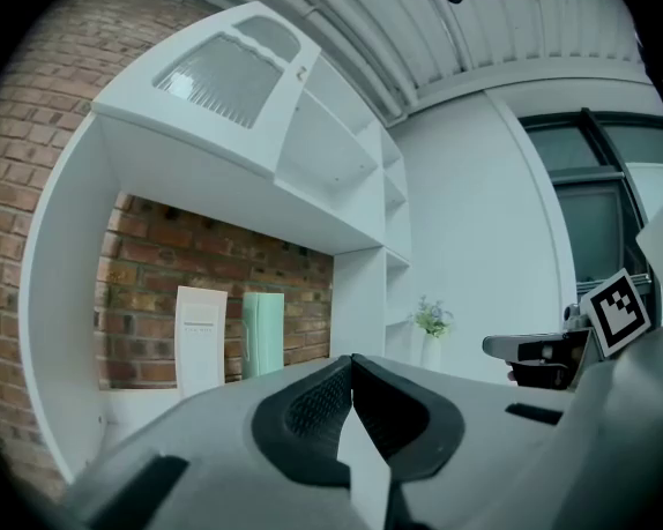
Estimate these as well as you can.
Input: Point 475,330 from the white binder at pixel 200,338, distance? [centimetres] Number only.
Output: 106.7
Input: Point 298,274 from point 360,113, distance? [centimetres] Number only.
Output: 76.3
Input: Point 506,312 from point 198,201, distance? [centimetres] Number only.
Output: 125.0
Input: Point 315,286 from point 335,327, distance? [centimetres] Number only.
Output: 18.7
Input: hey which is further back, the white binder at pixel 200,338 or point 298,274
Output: point 298,274
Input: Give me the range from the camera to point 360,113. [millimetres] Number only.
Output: 642
